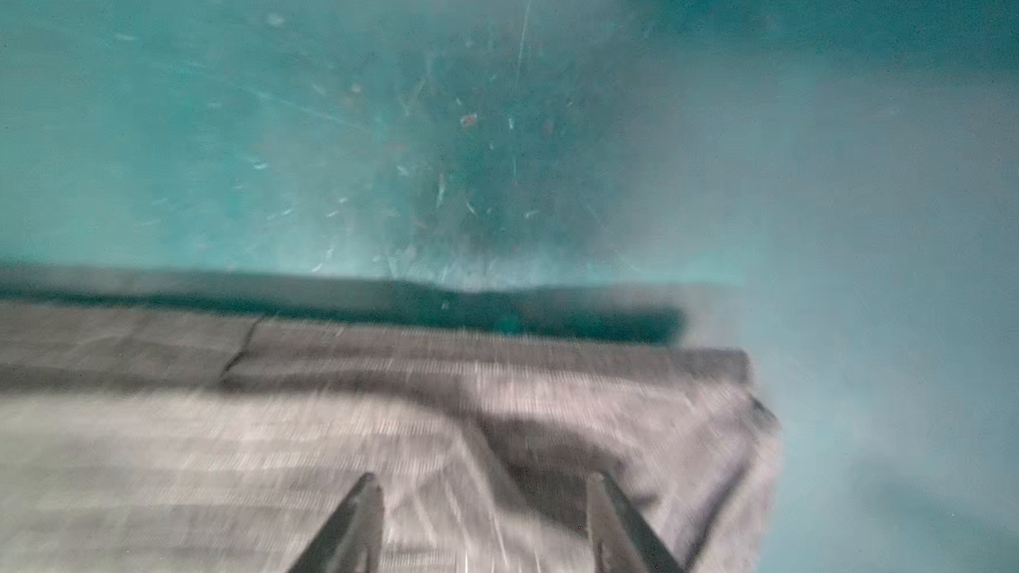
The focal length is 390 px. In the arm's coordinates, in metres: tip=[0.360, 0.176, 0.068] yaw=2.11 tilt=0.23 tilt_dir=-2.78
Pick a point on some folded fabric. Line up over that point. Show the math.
Folded fabric: at (270, 449)
Going straight down, the gripper lands at: (462, 401)
Error right in the picture ≈ -0.064 m
Error up in the picture ≈ -0.012 m
Picture right, in the arm's axes = (cos(yaw), sin(yaw)) = (cos(2.11), sin(2.11)) = (-0.513, 0.858)
Picture up, in the arm's axes = (-sin(yaw), cos(yaw)) = (-0.858, -0.513)
Move = error right × picture right + error up × picture up = -0.064 × (-0.513, 0.858) + (-0.012) × (-0.858, -0.513) = (0.043, -0.049) m
New position = tip + move = (0.360, 0.176) + (0.043, -0.049) = (0.403, 0.127) m
Length of the move = √(0.043² + (-0.049)²) = 0.065 m
Already lined up (within 0.02 m)? 0.065 ≥ 0.02, so no
